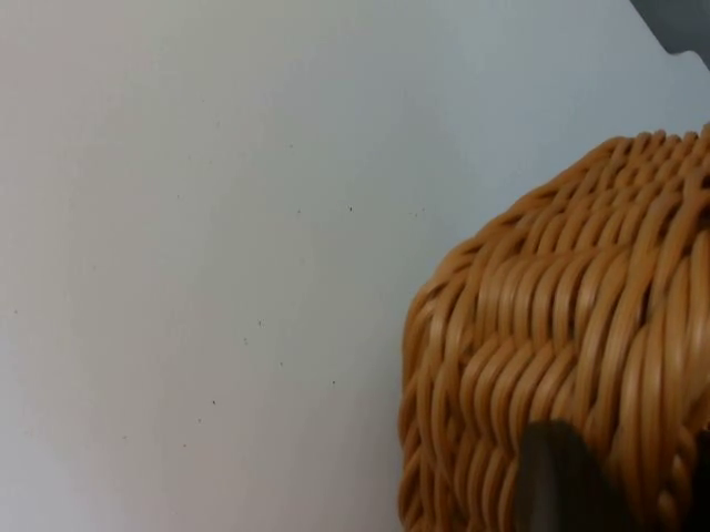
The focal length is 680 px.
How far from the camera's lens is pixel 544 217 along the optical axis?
0.165 meters

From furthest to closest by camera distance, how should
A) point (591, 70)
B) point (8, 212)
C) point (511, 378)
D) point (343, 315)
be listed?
point (591, 70), point (343, 315), point (8, 212), point (511, 378)

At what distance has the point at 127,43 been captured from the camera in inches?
9.51

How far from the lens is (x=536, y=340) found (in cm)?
13.8

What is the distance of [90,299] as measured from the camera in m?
0.234

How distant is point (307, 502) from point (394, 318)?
0.096 meters

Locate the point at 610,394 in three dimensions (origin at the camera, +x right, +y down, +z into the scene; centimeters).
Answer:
(4.3, 2.0, 11.7)

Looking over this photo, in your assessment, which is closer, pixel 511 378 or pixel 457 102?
pixel 511 378

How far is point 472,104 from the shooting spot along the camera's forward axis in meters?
0.380

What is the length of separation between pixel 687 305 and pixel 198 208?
7.37 inches

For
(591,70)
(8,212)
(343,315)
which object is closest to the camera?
(8,212)

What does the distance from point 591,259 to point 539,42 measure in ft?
1.061

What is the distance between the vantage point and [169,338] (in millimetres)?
253

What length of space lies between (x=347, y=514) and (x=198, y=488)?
83 millimetres

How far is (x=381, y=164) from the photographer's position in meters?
0.330

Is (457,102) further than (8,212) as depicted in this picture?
Yes

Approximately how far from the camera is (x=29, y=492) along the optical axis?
22.4cm

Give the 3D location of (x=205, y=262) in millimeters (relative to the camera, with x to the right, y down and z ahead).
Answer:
(-59, -6, 263)

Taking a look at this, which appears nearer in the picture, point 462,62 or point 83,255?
point 83,255

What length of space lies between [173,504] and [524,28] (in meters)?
0.329

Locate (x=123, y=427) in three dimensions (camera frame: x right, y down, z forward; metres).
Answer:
(-0.083, 0.053, 0.243)

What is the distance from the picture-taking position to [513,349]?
141 mm

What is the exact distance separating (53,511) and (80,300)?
0.071 metres
